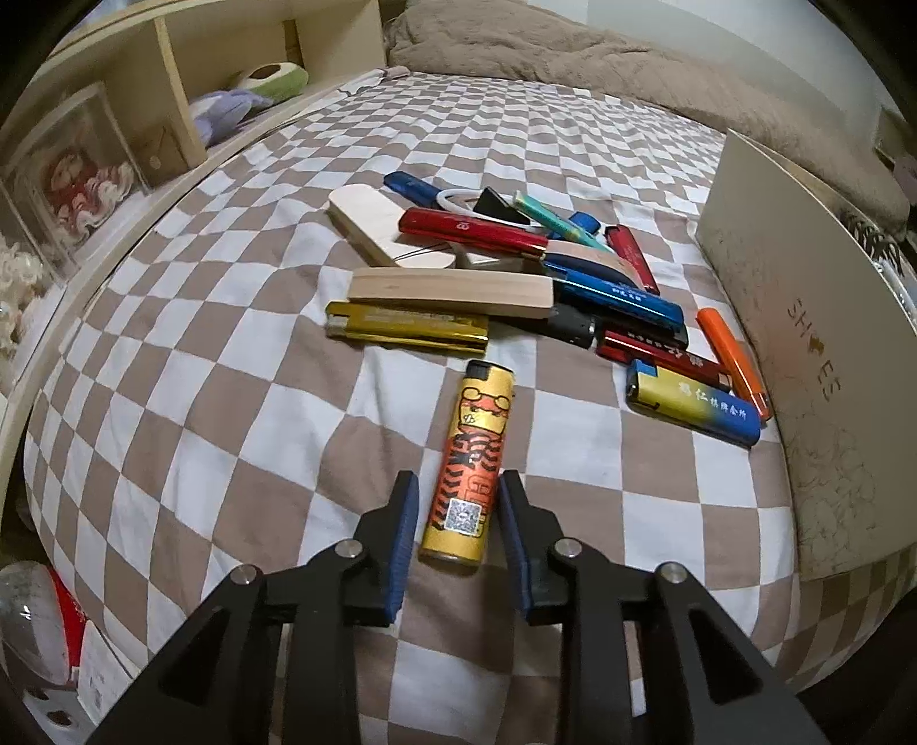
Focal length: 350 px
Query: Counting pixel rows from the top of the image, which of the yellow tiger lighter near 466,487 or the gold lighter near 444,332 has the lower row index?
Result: The gold lighter
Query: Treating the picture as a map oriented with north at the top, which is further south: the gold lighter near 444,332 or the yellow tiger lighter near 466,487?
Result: The yellow tiger lighter
